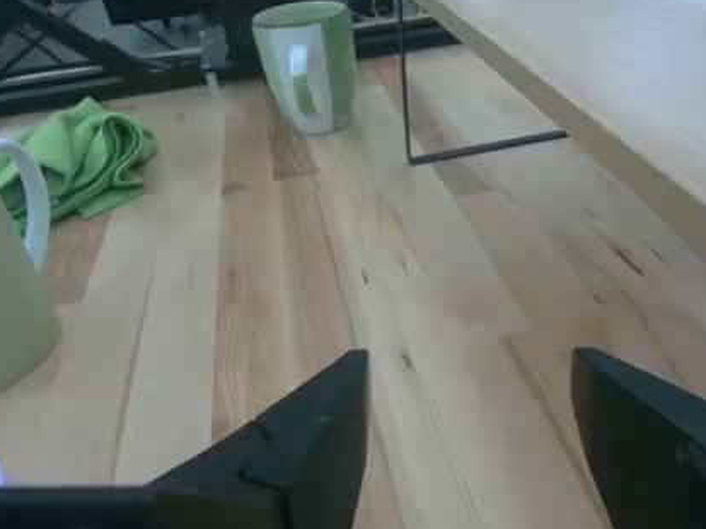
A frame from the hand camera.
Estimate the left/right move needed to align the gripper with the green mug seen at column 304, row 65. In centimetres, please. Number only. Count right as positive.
-10.7

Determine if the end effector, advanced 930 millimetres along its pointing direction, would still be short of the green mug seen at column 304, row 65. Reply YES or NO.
NO

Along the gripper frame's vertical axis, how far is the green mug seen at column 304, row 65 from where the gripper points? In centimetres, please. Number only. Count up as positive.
5.7

